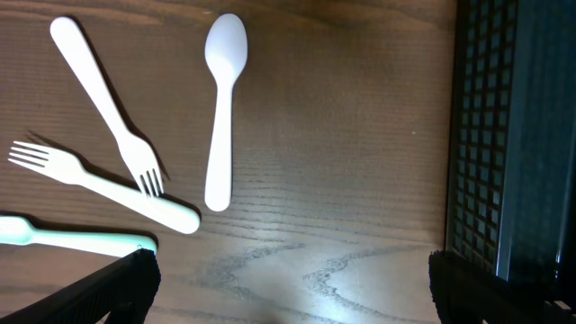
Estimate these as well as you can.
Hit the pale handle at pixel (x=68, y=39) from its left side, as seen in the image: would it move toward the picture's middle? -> yes
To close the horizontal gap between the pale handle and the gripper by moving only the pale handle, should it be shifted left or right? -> right
